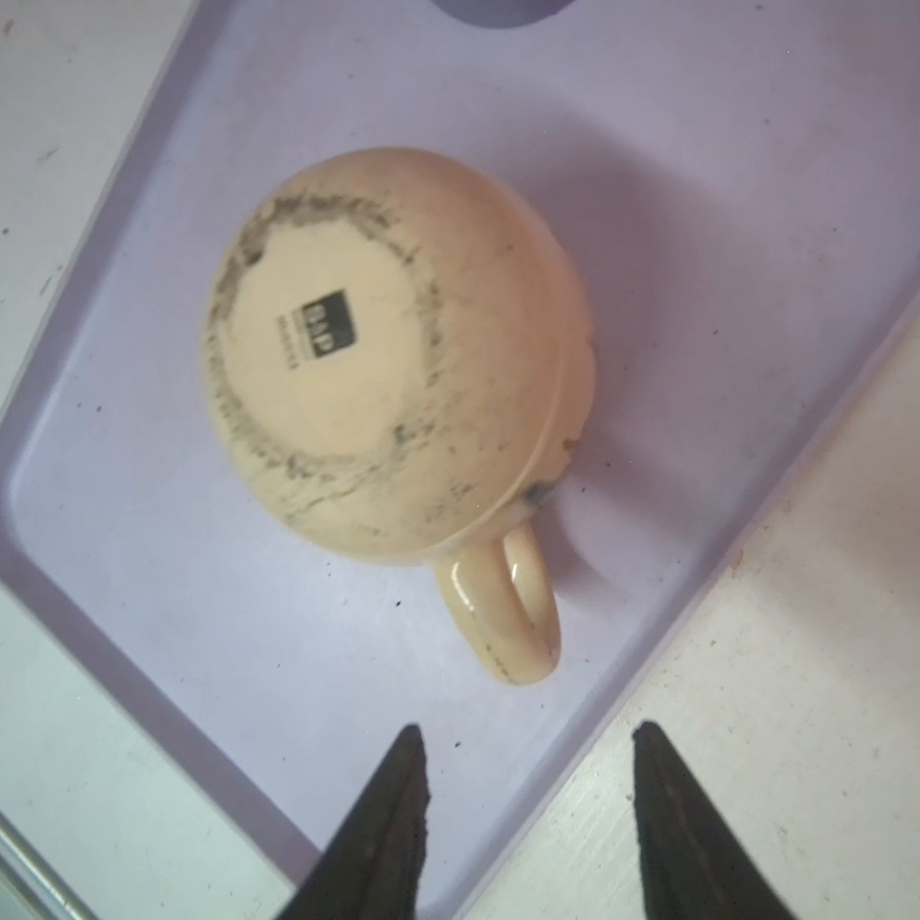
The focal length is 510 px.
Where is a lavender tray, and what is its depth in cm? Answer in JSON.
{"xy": [809, 159], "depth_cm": 16.2}
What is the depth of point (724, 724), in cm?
17.6
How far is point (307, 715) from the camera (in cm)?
20.8
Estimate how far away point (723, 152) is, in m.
0.168
